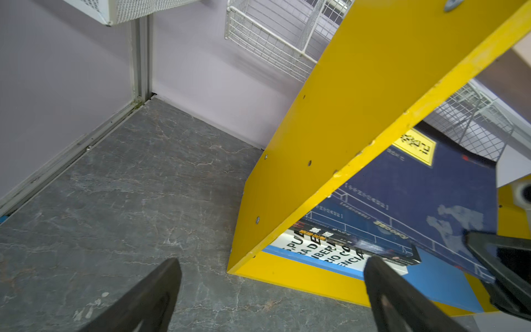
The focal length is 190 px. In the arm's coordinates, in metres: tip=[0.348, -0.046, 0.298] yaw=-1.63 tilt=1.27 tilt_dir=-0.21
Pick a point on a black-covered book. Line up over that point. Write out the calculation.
Black-covered book: at (344, 238)
Where the gripper would land: (183, 329)
Error right in the image: about 0.141 m
Error up in the image: about 0.069 m
Image right, in the arm's axes = (cos(yaw), sin(yaw)) = (cos(-1.63), sin(-1.63)) = (-0.059, -0.998)
Image up, in the arm's axes = (-sin(yaw), cos(yaw)) = (0.998, -0.059)
Move = error right * image right + error up * image up = 0.141 * (-0.059, -0.998) + 0.069 * (0.998, -0.059) = (0.061, -0.145) m
Goal = tip + move = (0.348, -0.046) + (0.061, -0.145) = (0.409, -0.191) m
Distance to move = sqrt(0.061^2 + (-0.145)^2) = 0.157 m
Lined up before the move (within 0.02 m)? 0.157 >= 0.02, so no
